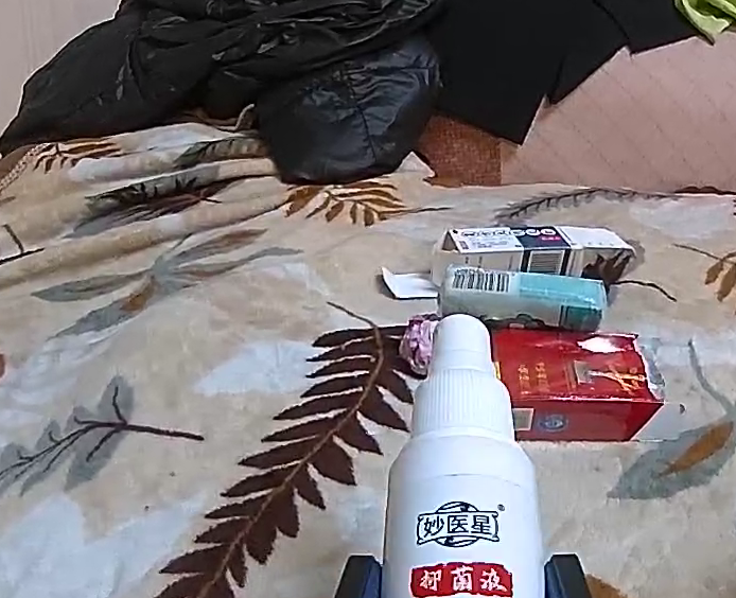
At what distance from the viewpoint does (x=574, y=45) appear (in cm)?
62.0

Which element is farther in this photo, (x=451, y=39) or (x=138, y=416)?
(x=451, y=39)

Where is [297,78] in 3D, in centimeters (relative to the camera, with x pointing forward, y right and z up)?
(58.8, -7.0, 20.7)

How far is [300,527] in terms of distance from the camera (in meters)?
0.22

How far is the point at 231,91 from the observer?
0.61 metres

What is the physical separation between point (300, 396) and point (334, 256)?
14.2 cm

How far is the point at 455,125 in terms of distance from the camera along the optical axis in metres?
0.64

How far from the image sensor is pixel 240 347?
12.24 inches

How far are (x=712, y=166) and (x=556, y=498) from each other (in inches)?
21.46

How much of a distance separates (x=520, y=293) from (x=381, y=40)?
38.8 cm

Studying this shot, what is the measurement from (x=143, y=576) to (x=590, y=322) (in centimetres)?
22.0

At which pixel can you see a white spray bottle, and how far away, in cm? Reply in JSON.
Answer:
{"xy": [465, 581], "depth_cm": 9.6}

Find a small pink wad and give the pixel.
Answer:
(415, 341)

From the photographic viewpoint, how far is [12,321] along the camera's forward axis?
37.4 centimetres

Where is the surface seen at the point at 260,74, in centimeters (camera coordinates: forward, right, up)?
(58.9, -10.5, 21.3)

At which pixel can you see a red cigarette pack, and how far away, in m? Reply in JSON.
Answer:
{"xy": [579, 397], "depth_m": 0.263}

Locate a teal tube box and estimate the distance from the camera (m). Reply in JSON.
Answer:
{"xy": [525, 292], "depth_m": 0.288}

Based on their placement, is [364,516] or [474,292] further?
[474,292]

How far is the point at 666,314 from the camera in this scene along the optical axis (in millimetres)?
353

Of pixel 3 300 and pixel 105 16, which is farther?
pixel 105 16

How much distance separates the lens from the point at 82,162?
597 mm
